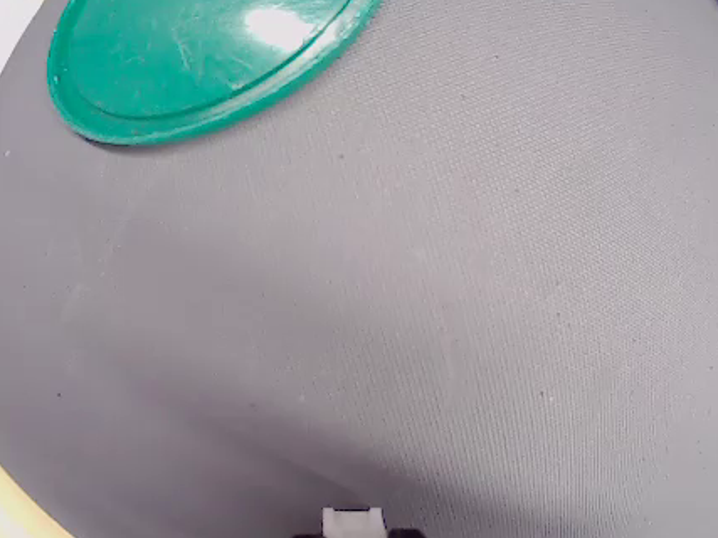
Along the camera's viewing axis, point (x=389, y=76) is 7.8 centimetres out.
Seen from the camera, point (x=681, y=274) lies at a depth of 7.7 centimetres.
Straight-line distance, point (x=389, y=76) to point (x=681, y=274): 7.4 centimetres.
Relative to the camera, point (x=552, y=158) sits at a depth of 7.8 centimetres.
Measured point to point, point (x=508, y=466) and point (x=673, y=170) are 7.3 centimetres apart.
